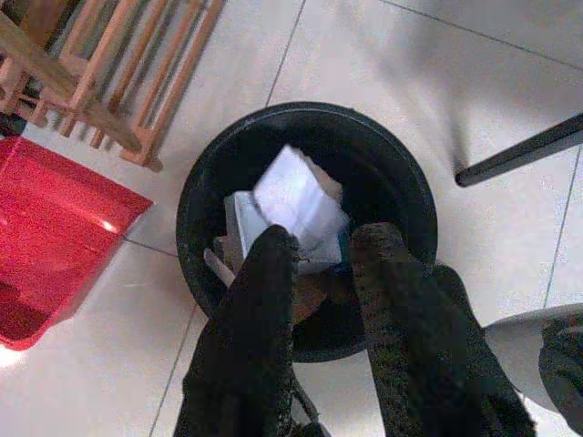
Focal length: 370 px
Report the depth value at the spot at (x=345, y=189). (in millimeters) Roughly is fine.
I'd estimate 503 millimetres.
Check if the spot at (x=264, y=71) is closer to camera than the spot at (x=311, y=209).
no
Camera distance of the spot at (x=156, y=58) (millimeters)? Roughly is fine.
Maybe 604 millimetres.
